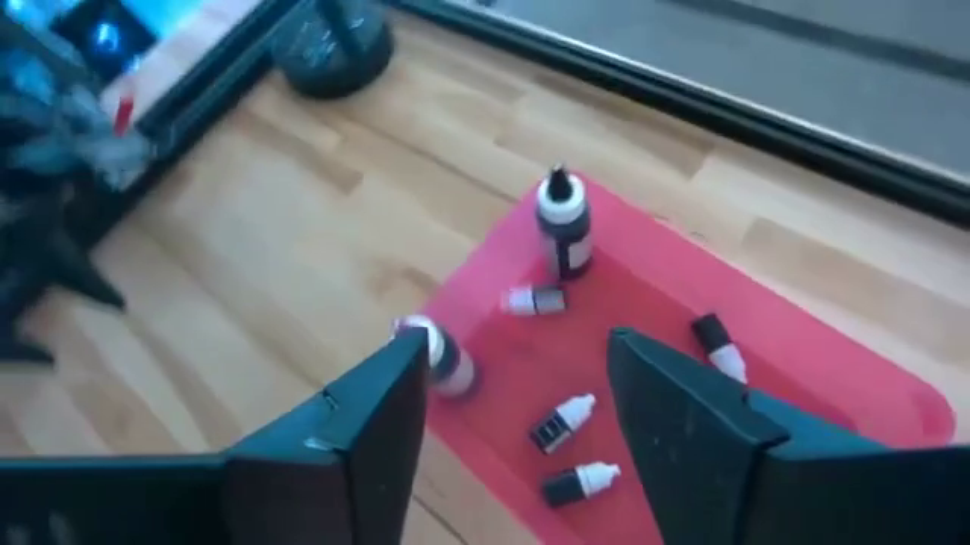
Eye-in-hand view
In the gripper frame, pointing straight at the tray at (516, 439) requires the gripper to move down.
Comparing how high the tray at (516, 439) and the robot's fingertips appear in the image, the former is lower.
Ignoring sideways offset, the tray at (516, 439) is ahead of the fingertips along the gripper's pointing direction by 0.178 meters.
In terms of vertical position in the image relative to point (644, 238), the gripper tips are further down.
